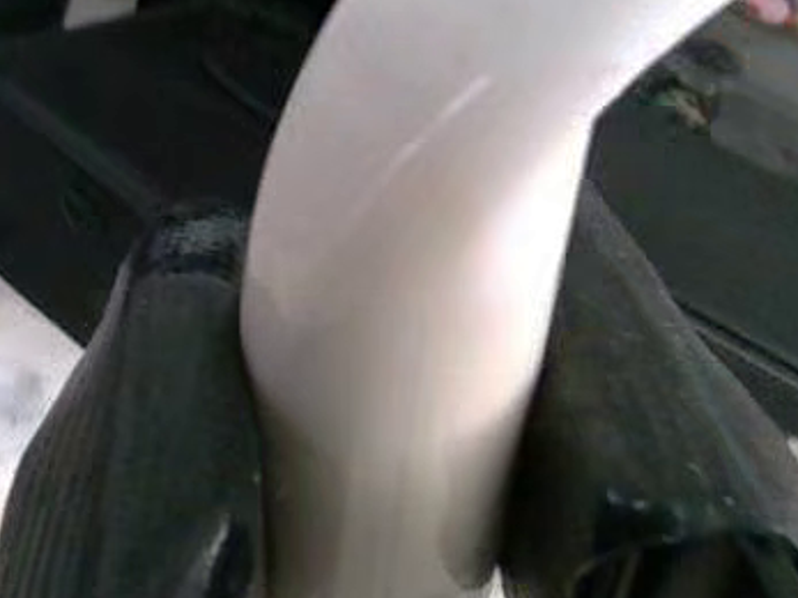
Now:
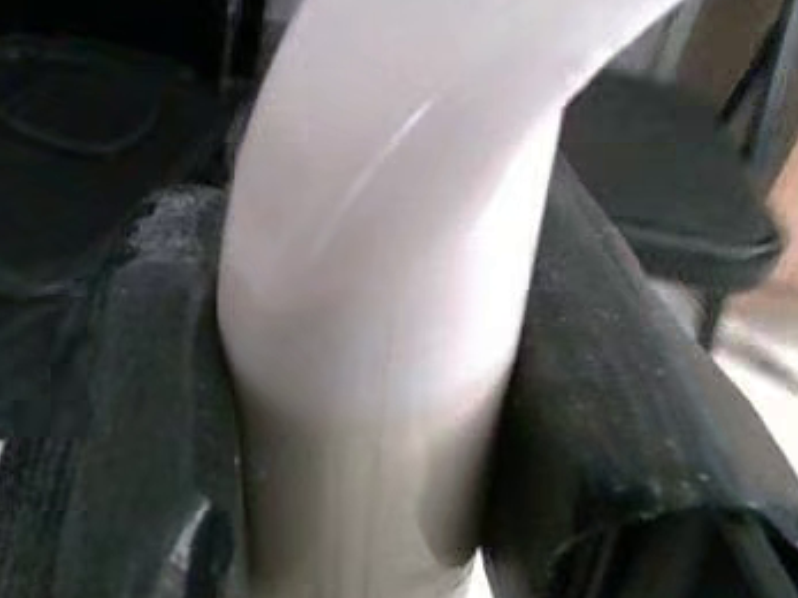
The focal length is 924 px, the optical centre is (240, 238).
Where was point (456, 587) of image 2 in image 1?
on the gripper
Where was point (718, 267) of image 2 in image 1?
out of view
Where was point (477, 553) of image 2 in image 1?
on the gripper
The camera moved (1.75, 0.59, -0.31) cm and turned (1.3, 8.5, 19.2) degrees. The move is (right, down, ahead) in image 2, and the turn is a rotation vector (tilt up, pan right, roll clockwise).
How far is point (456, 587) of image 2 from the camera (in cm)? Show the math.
Match in image 1: it moves with the camera, so can't triangulate
Depth by eye ≈ 7.9 cm
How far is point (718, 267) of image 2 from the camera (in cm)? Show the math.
Match in image 1: out of view, so can't triangulate
Depth by eye ≈ 73.6 cm
